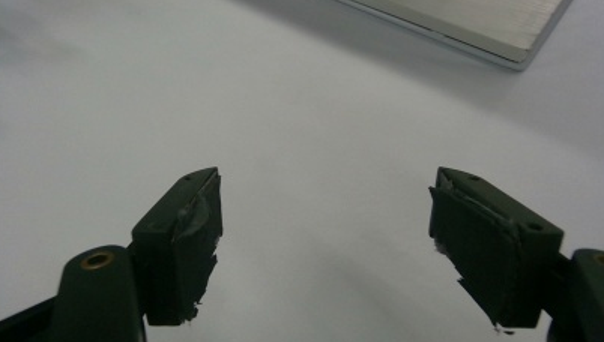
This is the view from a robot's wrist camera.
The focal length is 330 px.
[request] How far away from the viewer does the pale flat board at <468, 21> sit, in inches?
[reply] 8.5 inches
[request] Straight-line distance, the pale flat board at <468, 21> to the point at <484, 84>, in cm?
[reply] 4.6 centimetres
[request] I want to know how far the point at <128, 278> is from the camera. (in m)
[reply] 0.061 metres
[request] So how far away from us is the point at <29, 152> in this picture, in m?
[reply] 0.206 metres
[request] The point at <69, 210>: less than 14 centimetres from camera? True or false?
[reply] False
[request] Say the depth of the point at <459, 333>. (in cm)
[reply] 13.9 centimetres
